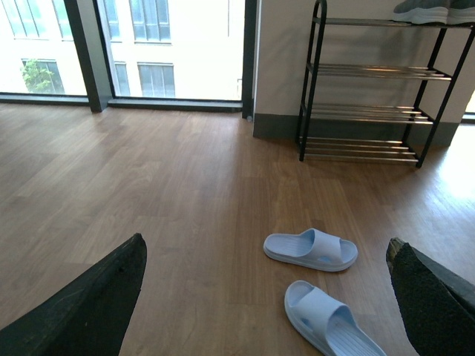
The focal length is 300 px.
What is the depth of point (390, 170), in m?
1.152
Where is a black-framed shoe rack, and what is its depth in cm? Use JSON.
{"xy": [373, 150], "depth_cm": 130.1}
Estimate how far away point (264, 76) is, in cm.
125.4
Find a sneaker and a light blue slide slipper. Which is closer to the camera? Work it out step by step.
Sneaker: pixel (462, 16), depth ≈ 92.1 cm
Light blue slide slipper: pixel (317, 250), depth ≈ 72.4 cm
Compare the depths: 72.4 < 92.1
Answer: light blue slide slipper
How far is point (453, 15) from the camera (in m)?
0.931
